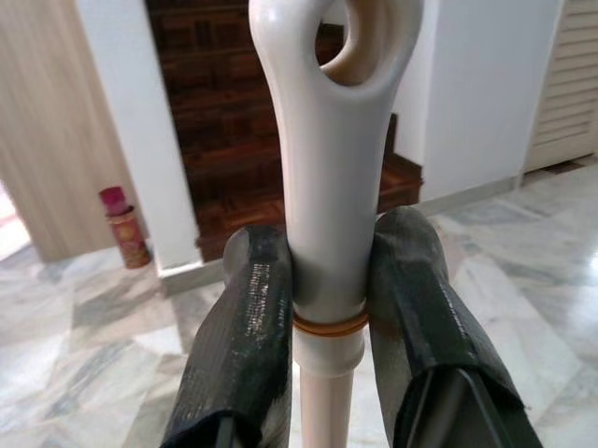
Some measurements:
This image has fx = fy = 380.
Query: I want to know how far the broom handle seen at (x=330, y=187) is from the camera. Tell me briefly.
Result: Close to 3.0 inches.
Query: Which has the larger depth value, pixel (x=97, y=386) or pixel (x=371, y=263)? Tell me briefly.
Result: Pixel (x=97, y=386) is the more distant one.
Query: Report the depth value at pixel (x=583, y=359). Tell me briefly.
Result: About 37.7 inches.
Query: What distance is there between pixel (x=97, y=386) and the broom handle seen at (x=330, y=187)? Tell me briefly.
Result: My estimate is 45.7 inches.
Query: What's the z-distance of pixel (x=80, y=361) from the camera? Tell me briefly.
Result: Estimated at 42.5 inches.
